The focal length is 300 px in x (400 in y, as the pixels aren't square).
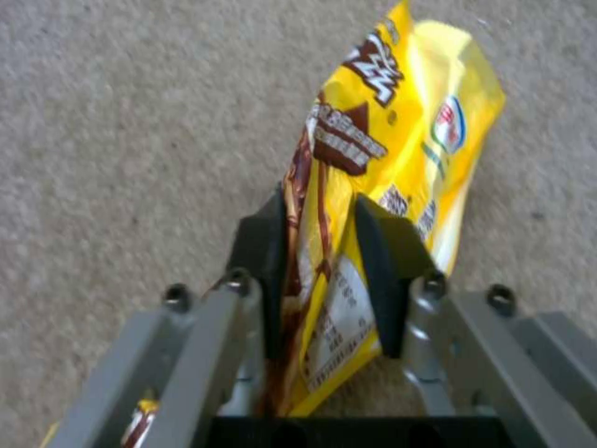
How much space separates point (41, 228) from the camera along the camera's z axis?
0.125 m

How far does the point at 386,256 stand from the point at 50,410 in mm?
131

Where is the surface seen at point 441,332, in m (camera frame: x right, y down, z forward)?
(0.037, 0.021, 0.079)

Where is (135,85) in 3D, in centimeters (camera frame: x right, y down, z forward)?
(-7.9, -5.0, 14.5)

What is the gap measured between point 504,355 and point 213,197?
4.62 inches

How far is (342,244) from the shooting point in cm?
11.7

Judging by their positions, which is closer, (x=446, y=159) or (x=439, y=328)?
(x=439, y=328)

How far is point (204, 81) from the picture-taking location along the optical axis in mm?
153

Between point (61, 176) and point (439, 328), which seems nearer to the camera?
point (439, 328)

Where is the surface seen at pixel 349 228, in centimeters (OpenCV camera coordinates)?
(2.0, 0.1, 11.9)

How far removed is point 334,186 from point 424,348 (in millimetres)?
56

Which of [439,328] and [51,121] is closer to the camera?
[439,328]

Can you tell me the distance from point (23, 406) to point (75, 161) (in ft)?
0.246

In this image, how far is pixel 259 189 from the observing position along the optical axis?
14.5 centimetres

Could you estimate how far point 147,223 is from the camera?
5.22 inches

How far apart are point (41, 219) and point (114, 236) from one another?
0.030m

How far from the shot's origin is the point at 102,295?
0.405 ft

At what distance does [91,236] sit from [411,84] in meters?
0.149

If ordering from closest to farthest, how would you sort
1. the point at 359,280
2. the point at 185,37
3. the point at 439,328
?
1. the point at 439,328
2. the point at 359,280
3. the point at 185,37

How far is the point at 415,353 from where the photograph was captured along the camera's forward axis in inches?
3.37

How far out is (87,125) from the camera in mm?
138

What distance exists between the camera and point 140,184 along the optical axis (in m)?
0.136

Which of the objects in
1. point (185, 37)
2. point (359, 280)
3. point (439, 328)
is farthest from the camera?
point (185, 37)
